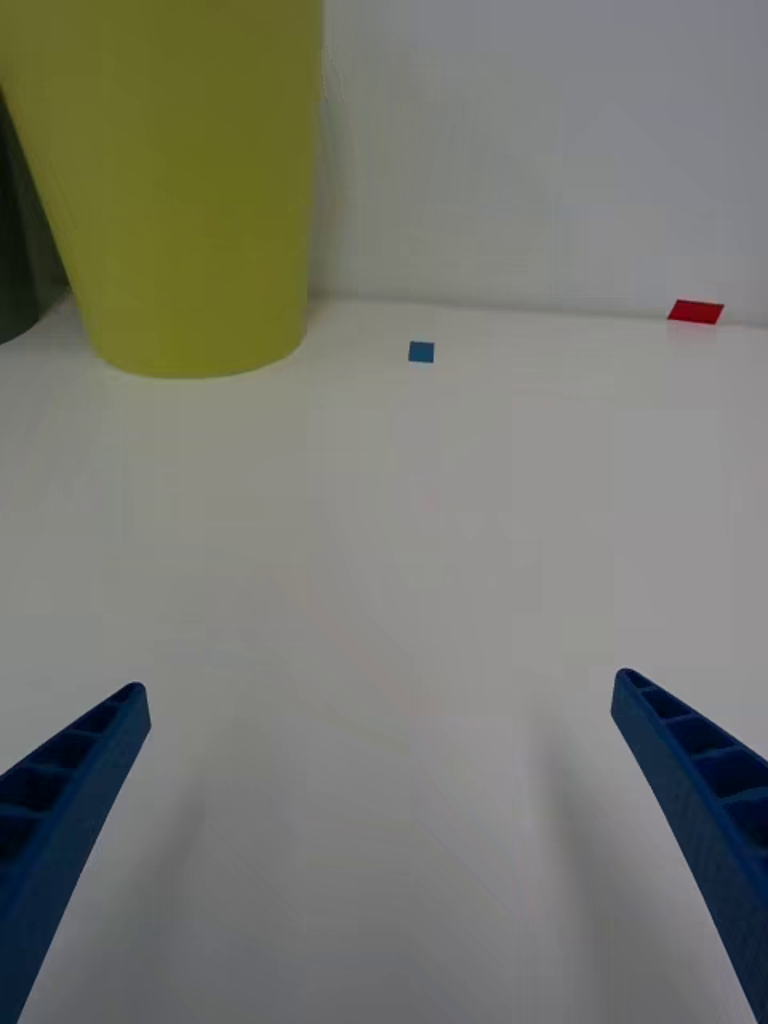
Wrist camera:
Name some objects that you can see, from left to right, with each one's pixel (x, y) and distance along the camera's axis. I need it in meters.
yellow cup: [168, 144]; 0.329 m
blue square: [420, 352]; 0.481 m
red square: [684, 311]; 0.572 m

